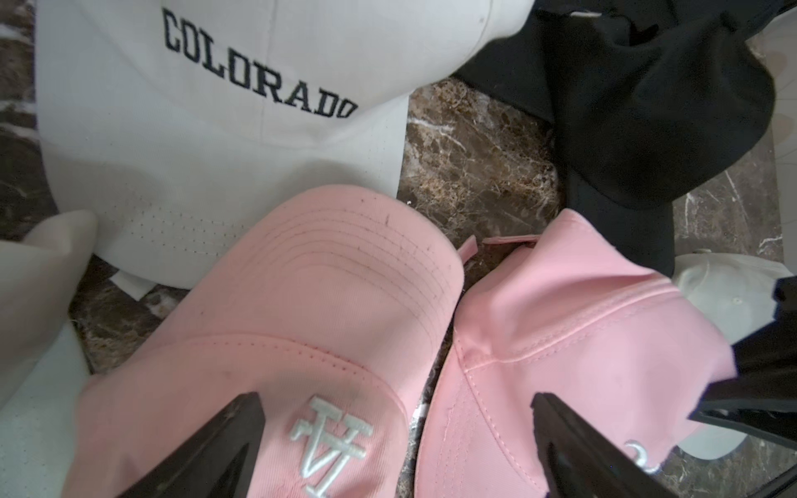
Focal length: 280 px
Is the pink caps at (301, 301) beyond where the jaws end up after a 2 in advance along their pointing direction? Answer: no
Is the pointing axis of your fingers within 0.88 in of the pink caps at (301, 301)? Answer: no
